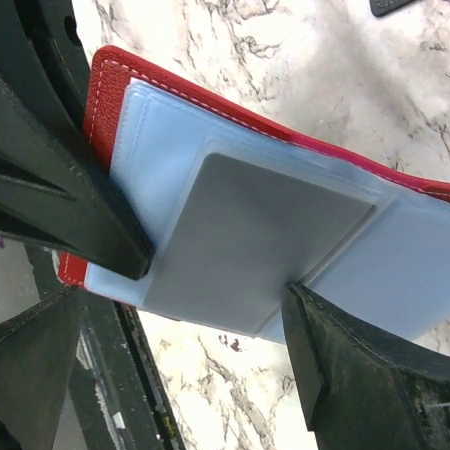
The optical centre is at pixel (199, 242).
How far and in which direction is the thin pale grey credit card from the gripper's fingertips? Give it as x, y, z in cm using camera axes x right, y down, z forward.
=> (2.4, -2.4, -2.3)
